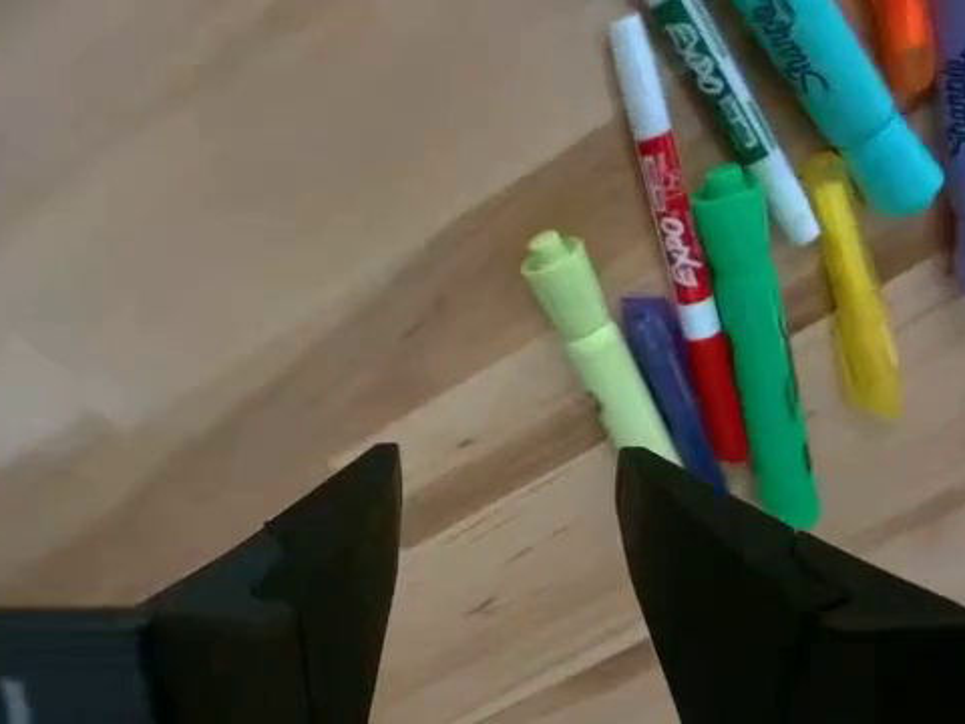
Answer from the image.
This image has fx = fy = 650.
Projected onto the approach axis, the distance from the fingertips to the yellow marker at (865, 342) comes to 93 millimeters.
The TCP must translate sideways to align with the teal marker at (807, 37), by 75 millimeters right.
Measured from the fingertips, the light green marker at (557, 268) is 84 millimeters away.
The left/right gap between the gripper fingers and the orange marker at (905, 31) measures 104 millimeters right.
